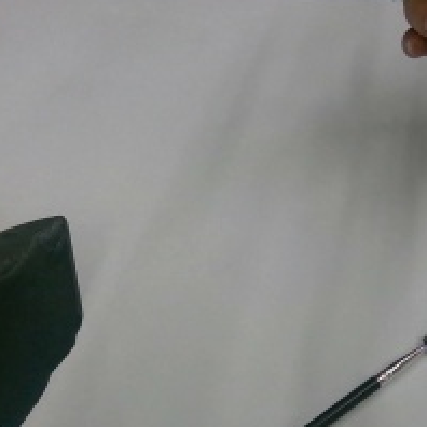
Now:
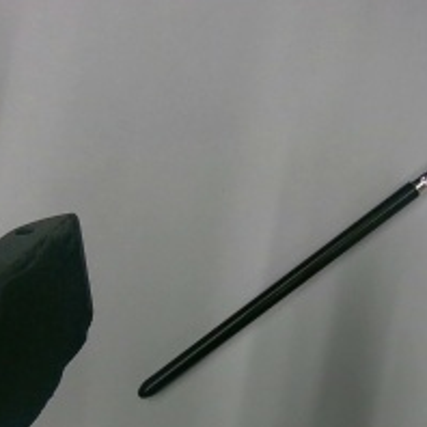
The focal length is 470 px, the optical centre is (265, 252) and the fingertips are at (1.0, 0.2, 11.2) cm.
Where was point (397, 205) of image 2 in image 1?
[365, 393]
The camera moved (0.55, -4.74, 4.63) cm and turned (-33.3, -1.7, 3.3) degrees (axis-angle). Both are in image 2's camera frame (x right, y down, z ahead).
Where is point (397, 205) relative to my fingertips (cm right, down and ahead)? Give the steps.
In image 1: (365, 393)
Lens distortion: small
Corrected for the turn = (365, 393) rotated by (33.3, 1.7, -3.3) degrees = (380, 105)
Disparity in y = 105 − 205 = -100 px
Pixels from centre = 105 − 252 = -147 px
Depth = (focal length × move down − pixels from centre × move ahead) / disparity = (470 × (-4.74) − (-147) × 4.63) / (-100) = (-2227.8 − (-680.61)) / (-100) = -1547.19 / (-100) = 15.5 cm
Right of the camera = (x − centre x) × depth / focal length = (397 − 265) × 15.5 / 470 = 4.4 cm
Down from the camera = (y − centre y) × depth / focal length = (205 − 252) × 15.5 / 470 = -1.6 cm
Offset = (right, down, depth) − fingertips = (4.4, -1.6, 15.5) − (1.0, 0.2, 11.2) = (3.4, -1.8, 4.3) cm
Between the fingers? no
